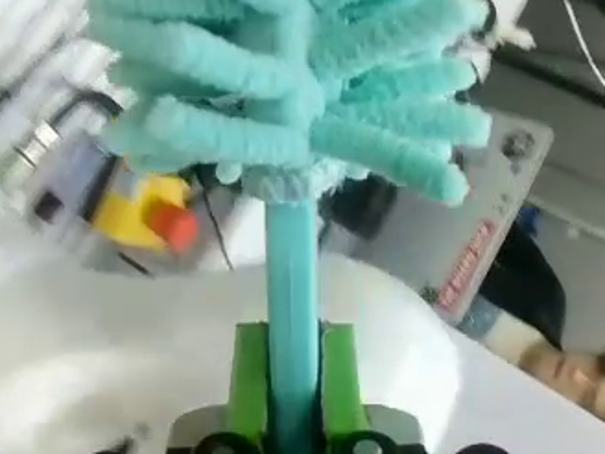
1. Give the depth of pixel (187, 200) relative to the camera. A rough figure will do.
666 millimeters
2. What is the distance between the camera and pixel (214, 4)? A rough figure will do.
98 millimeters
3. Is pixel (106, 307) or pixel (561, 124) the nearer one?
pixel (106, 307)
